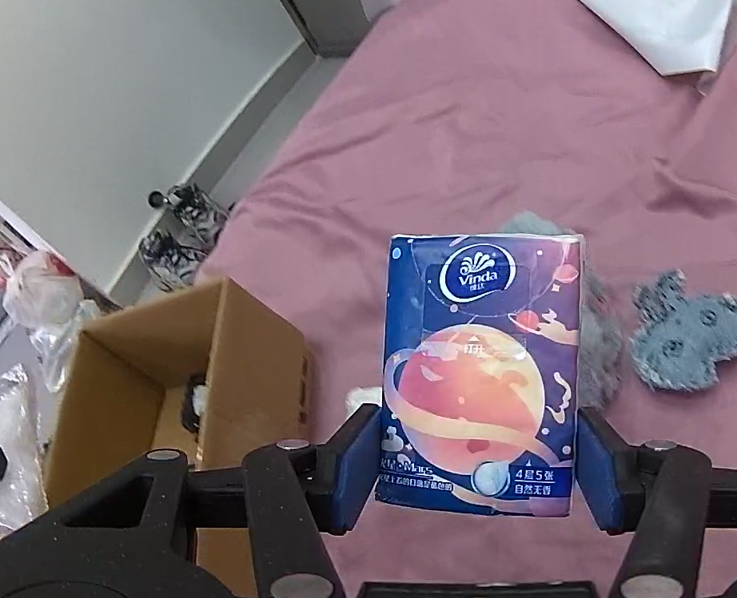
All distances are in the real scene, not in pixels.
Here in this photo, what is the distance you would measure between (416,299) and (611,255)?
223 mm

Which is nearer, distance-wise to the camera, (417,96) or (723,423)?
(723,423)

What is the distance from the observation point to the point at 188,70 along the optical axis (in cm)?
138.7

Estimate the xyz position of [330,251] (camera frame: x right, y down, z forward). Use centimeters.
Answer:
(-2.8, -3.4, 43.3)

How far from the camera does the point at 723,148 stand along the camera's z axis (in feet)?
1.017

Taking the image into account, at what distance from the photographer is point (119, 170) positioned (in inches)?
52.06

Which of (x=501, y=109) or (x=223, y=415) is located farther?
(x=501, y=109)

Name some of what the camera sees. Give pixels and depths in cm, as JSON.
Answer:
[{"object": "blue Vinda tissue pack", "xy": [483, 364], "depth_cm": 12.5}]

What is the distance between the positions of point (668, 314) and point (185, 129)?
4.533 feet

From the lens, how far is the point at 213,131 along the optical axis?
1.489 metres

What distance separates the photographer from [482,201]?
39.3 cm

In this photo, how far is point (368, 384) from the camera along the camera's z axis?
0.360 meters

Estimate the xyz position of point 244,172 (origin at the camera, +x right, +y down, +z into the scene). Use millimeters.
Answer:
(-322, -315, 1479)

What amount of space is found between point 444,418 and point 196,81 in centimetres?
148.4

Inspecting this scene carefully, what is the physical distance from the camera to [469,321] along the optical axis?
128 millimetres

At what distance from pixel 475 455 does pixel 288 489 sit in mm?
51

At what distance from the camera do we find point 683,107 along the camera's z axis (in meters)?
0.347

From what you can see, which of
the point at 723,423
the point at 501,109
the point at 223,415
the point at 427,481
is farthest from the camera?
the point at 501,109
